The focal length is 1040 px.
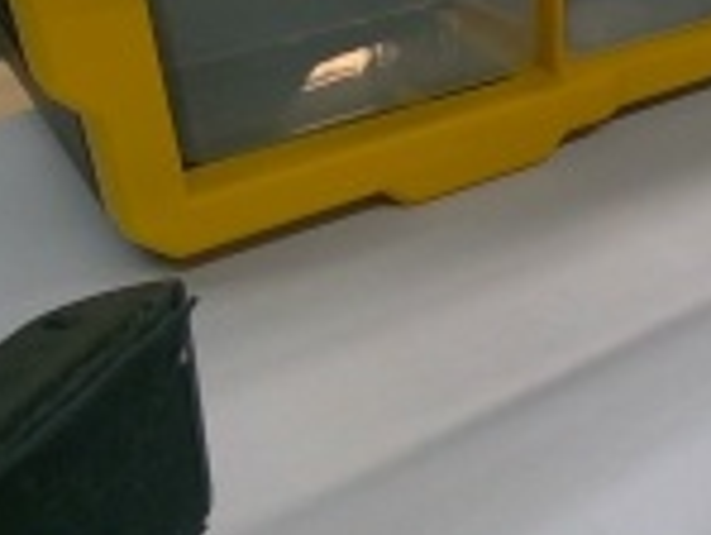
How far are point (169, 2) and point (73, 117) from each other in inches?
1.65

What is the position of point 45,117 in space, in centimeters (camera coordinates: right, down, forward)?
(-9.9, -5.0, 37.3)

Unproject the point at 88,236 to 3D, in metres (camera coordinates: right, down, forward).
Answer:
(-0.071, -0.009, 0.313)

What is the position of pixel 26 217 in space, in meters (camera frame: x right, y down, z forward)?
(-0.091, -0.014, 0.326)

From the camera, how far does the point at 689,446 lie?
220 mm

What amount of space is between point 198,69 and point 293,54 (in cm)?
2.6

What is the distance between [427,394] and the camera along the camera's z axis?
0.244 metres

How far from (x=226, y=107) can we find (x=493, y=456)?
11.9 cm

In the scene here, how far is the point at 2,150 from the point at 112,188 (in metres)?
0.108

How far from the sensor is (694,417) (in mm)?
227

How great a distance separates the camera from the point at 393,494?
21.9cm

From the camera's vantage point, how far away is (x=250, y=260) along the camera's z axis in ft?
0.972

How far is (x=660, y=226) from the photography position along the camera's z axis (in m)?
0.291

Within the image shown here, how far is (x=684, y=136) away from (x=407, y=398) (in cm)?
15.2

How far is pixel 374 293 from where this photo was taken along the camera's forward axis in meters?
0.278

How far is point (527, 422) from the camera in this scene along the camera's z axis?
0.232 metres

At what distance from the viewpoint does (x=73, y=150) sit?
0.318 meters
